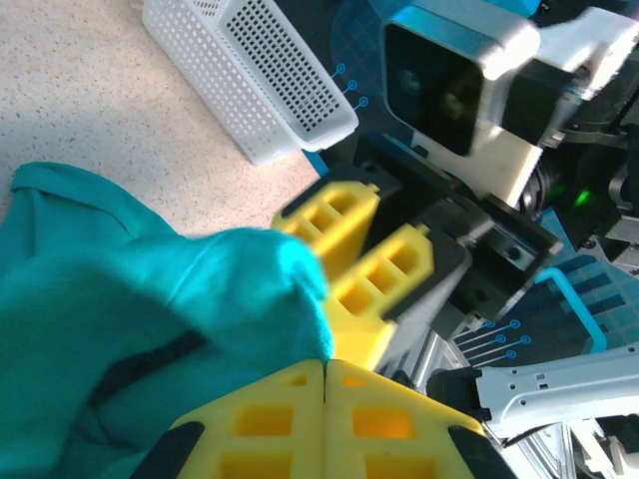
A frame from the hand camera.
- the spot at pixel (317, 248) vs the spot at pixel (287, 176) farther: the spot at pixel (287, 176)
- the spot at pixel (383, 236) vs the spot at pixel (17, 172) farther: the spot at pixel (17, 172)
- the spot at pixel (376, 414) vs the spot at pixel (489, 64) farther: the spot at pixel (489, 64)
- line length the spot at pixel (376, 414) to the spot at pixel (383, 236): 11.3 cm
